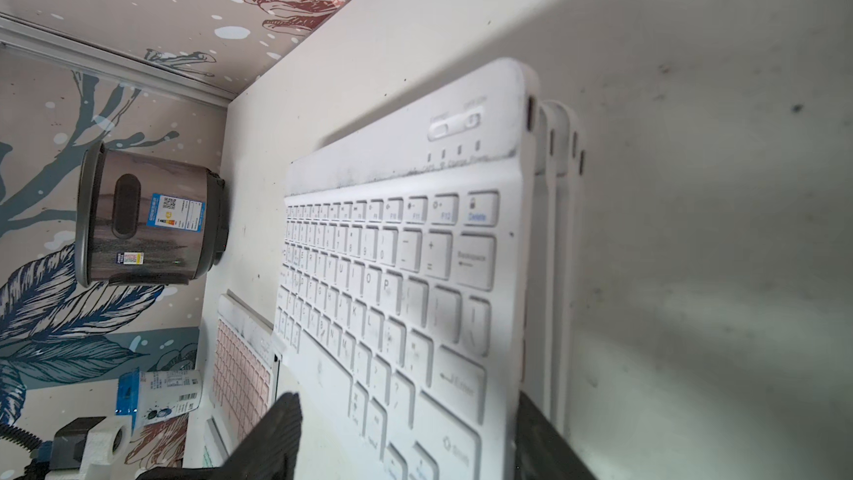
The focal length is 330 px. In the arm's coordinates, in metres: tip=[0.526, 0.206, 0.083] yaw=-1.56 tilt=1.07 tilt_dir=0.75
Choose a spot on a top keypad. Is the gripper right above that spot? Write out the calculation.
Top keypad: pixel (392, 296)
Where the gripper would land: (436, 402)
Offset right in the picture ≈ -0.027 m
Offset up in the picture ≈ 0.031 m
Picture right, in the arm's axes = (cos(yaw), sin(yaw)) = (cos(-1.56), sin(-1.56)) = (0.011, -1.000)
Picture up, in the arm's axes = (-sin(yaw), cos(yaw)) = (1.000, 0.011)
Move = offset right * picture right + offset up * picture up = -0.027 * (0.011, -1.000) + 0.031 * (1.000, 0.011) = (0.031, 0.027) m
New position = tip + move = (0.526, 0.206) + (0.031, 0.027) = (0.557, 0.233) m
Length of the move = sqrt(0.031^2 + 0.027^2) = 0.041 m
Lined up (within 0.02 m)? 0.041 >= 0.02, so no
